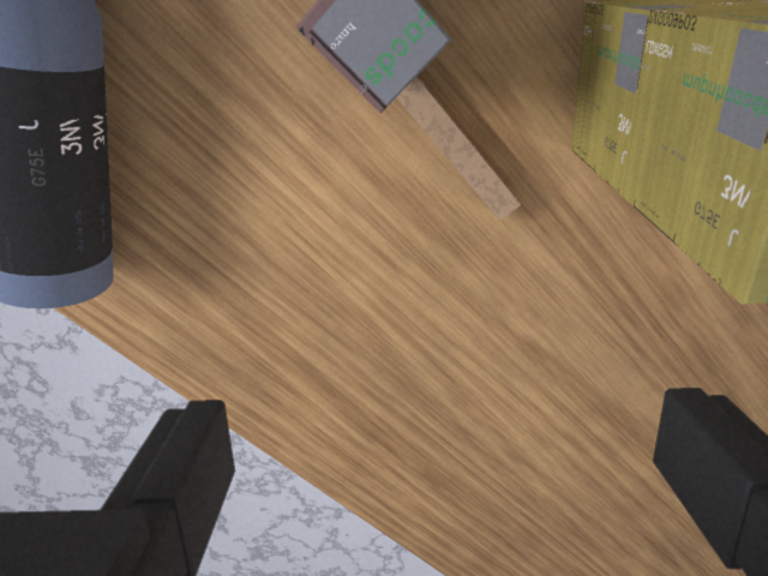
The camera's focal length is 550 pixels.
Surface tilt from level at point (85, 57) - 75°
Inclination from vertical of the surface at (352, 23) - 90°
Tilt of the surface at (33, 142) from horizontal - 28°
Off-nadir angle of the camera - 29°
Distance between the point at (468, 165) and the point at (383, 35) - 3.4 inches
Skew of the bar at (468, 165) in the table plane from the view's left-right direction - 48°
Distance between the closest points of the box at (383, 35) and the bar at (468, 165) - 0.2 inches
